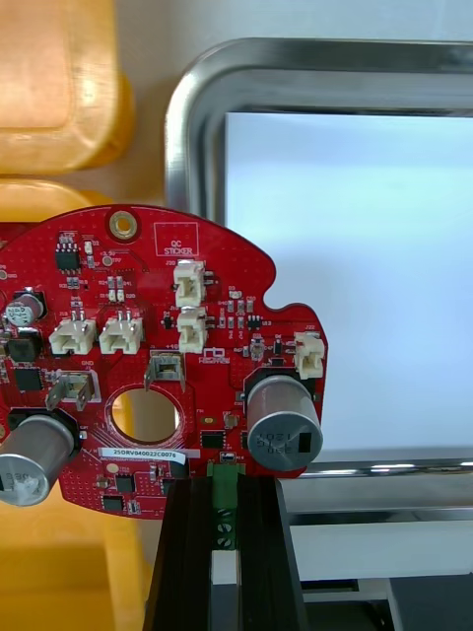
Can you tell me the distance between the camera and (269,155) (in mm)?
196

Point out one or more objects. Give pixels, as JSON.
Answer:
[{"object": "red circuit board", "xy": [227, 266]}]

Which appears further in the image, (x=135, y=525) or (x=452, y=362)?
(x=452, y=362)

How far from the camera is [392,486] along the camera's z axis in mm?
248

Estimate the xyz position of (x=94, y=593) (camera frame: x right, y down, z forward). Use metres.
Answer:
(-0.098, 0.211, 0.281)

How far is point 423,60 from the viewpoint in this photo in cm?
16.0

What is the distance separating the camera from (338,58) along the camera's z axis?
0.521 feet

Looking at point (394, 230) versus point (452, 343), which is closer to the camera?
point (394, 230)

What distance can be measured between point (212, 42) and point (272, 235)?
3.79 inches

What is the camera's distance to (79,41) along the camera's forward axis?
0.12 meters

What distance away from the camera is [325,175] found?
201mm

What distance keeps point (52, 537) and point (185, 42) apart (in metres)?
0.32

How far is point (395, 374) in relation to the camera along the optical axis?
0.782 feet

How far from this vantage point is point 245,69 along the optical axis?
0.16m

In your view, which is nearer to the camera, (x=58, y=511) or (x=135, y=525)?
(x=135, y=525)

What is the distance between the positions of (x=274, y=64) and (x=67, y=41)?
81 millimetres

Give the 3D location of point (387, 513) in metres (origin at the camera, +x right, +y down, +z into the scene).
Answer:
(0.099, 0.128, 0.237)

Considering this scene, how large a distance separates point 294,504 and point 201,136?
21.7cm
